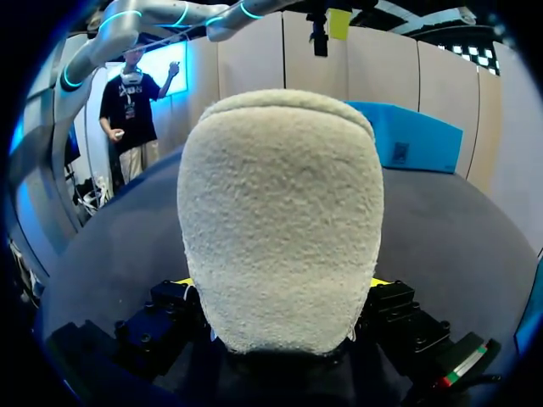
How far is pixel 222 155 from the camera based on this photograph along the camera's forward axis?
45mm

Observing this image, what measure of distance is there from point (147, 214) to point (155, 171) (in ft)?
0.792

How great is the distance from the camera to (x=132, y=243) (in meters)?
0.162

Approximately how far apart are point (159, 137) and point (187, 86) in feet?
2.304

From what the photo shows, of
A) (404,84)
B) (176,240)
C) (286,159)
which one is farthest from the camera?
(404,84)

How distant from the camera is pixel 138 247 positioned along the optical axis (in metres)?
0.159

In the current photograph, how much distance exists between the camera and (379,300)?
0.061 meters

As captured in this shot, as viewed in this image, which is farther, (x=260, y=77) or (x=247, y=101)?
(x=260, y=77)

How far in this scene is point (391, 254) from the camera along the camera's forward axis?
0.148m

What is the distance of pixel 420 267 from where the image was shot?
0.421 ft

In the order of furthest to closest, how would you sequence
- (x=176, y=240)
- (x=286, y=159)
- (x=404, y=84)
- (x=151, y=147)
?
1. (x=404, y=84)
2. (x=151, y=147)
3. (x=176, y=240)
4. (x=286, y=159)

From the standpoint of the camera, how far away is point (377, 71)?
1197mm

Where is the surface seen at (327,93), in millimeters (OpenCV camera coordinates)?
(407, -1079, 1392)

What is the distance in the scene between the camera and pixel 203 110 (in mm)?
1593

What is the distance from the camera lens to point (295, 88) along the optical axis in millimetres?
1314

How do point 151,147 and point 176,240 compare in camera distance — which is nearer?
point 176,240

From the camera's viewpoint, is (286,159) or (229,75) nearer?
(286,159)

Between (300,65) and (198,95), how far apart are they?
1.111 metres

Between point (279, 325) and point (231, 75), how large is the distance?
77.52 inches

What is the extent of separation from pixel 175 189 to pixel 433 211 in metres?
0.434

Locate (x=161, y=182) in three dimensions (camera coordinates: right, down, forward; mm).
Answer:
(-261, -55, 315)

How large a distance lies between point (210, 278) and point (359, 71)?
1.988 m

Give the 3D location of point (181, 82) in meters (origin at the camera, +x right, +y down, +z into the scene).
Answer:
(-1.108, -1.363, 1.333)
